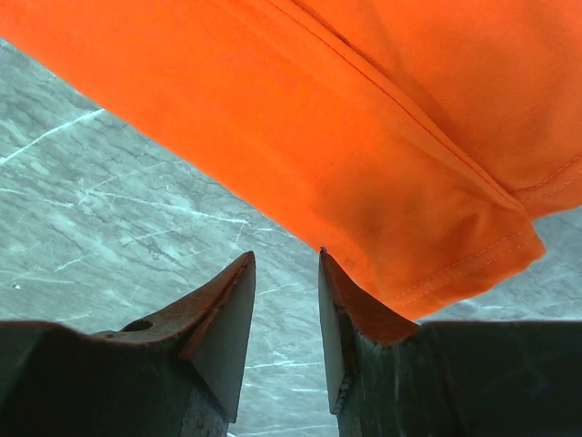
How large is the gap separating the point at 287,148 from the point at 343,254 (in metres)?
0.069

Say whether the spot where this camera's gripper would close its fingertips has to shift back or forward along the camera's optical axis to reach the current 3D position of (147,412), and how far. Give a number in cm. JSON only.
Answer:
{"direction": "back", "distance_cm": 9.3}

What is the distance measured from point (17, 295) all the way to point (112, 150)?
18.8 cm

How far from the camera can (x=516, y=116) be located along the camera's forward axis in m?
0.145

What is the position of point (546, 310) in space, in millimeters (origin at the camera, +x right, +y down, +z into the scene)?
(153, 58, 218)

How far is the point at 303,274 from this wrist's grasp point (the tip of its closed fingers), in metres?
0.077

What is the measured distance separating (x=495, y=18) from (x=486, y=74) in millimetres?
19

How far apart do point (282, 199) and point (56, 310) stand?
0.232m

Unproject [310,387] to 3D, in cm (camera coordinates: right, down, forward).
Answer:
(1.1, 15.1, 31.6)

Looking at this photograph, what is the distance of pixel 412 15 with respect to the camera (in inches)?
5.07

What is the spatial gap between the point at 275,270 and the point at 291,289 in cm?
1.9

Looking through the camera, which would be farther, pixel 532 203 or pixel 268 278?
pixel 268 278

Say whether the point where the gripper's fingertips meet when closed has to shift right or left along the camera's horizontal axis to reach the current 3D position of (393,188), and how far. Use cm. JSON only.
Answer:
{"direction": "right", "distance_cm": 5.1}

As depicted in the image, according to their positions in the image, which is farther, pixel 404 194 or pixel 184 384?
pixel 404 194

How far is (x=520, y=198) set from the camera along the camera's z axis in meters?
0.160

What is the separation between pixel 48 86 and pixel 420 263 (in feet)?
0.670

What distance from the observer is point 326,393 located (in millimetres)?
320

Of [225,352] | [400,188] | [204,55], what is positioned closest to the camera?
[225,352]

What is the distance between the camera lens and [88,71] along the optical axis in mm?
154

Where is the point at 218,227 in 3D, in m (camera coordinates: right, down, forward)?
(-0.046, 0.006, 0.208)

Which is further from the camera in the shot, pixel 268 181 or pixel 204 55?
pixel 268 181

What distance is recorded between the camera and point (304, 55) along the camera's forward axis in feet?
0.465

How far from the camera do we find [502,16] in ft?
0.412

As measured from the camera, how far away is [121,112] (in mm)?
165

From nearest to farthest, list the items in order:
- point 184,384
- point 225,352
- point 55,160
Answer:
point 184,384 → point 225,352 → point 55,160

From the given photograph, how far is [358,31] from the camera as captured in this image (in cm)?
13.3

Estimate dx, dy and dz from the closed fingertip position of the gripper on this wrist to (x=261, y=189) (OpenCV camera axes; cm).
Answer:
(-1.4, -3.2, 3.6)
